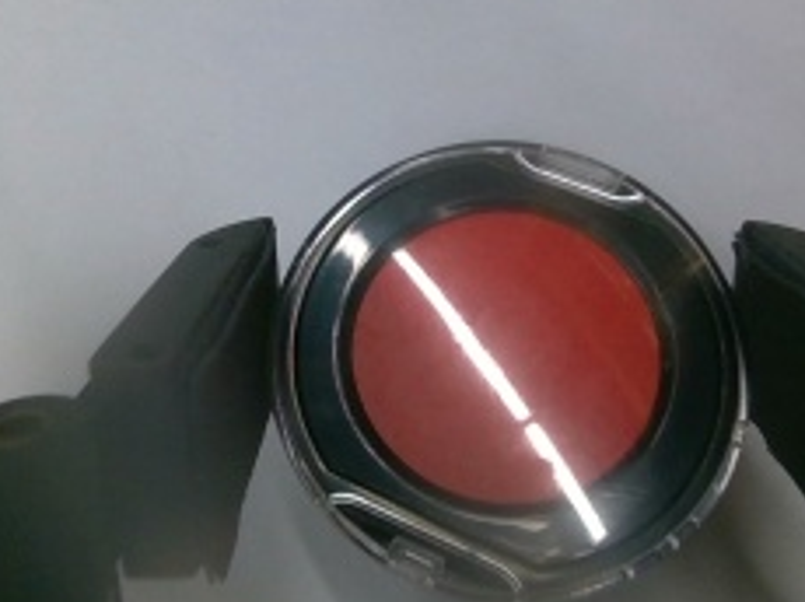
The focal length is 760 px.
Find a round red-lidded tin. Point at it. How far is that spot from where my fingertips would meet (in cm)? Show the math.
Where the fingertips would meet: pixel (495, 270), depth ≈ 11.2 cm
Round red-lidded tin: pixel (512, 393), depth ≈ 8.1 cm
Forward = object depth - fingertip depth = 8.1 - 11.2 = -3.1 cm
Right of the fingertips ≈ -0.1 cm
Down from the fingertips ≈ 1.1 cm
Total distance = sqrt(forward^2 + right^2 + down^2) = sqrt((-3.1)^2 + (-0.1)^2 + 1.1^2) = 3.3 cm
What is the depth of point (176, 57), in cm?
15.7
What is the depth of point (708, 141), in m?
0.139
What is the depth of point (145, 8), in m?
0.164
